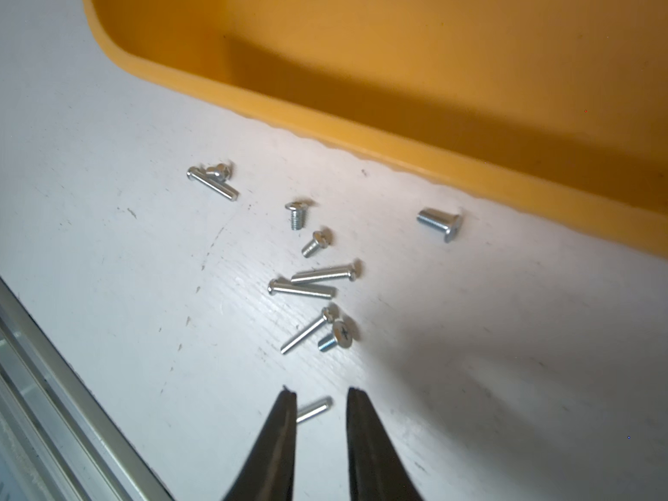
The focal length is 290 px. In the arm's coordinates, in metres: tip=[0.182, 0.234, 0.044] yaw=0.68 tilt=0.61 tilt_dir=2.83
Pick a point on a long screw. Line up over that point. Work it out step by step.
Long screw: at (327, 319)
Spot straight below the gripper: (347, 363)
Offset right in the image ≈ -0.008 m
Offset up in the image ≈ 0.018 m
Image right, in the arm's axes = (cos(yaw), sin(yaw)) = (cos(0.68), sin(0.68)) = (0.778, 0.629)
Image up, in the arm's axes = (-sin(yaw), cos(yaw)) = (-0.629, 0.778)
Move = offset right * image right + offset up * image up = -0.008 * (0.778, 0.629) + 0.018 * (-0.629, 0.778) = (-0.018, 0.009) m
Target = tip + move = (0.182, 0.234) + (-0.018, 0.009) = (0.164, 0.243) m
Distance to move = sqrt((-0.018)^2 + 0.009^2) = 0.02012 m
Already lined up (within 0.02 m)? 0.02012 >= 0.02, so no
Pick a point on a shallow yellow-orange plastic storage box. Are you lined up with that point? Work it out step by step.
Shallow yellow-orange plastic storage box: at (547, 96)
Spot straight below the gripper: (347, 363)
Offset right in the image ≈ 0.077 m
Offset up in the image ≈ 0.101 m
Image right, in the arm's axes = (cos(yaw), sin(yaw)) = (cos(0.68), sin(0.68)) = (0.778, 0.629)
Image up, in the arm's axes = (-sin(yaw), cos(yaw)) = (-0.629, 0.778)
Move = offset right * image right + offset up * image up = 0.077 * (0.778, 0.629) + 0.101 * (-0.629, 0.778) = (-0.004, 0.127) m
Target = tip + move = (0.182, 0.234) + (-0.004, 0.127) = (0.178, 0.361) m
Distance to move = sqrt((-0.004)^2 + 0.127^2) = 0.127 m
Lined up (within 0.02 m)? 0.127 >= 0.02, so no
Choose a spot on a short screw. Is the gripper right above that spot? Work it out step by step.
Short screw: at (318, 244)
Spot straight below the gripper: (347, 363)
Offset right in the image ≈ -0.013 m
Offset up in the image ≈ 0.051 m
Image right, in the arm's axes = (cos(yaw), sin(yaw)) = (cos(0.68), sin(0.68)) = (0.778, 0.629)
Image up, in the arm's axes = (-sin(yaw), cos(yaw)) = (-0.629, 0.778)
Move = offset right * image right + offset up * image up = -0.013 * (0.778, 0.629) + 0.051 * (-0.629, 0.778) = (-0.042, 0.032) m
Target = tip + move = (0.182, 0.234) + (-0.042, 0.032) = (0.140, 0.266) m
Distance to move = sqrt((-0.042)^2 + 0.032^2) = 0.053 m
Lined up (within 0.02 m)? 0.053 >= 0.02, so no
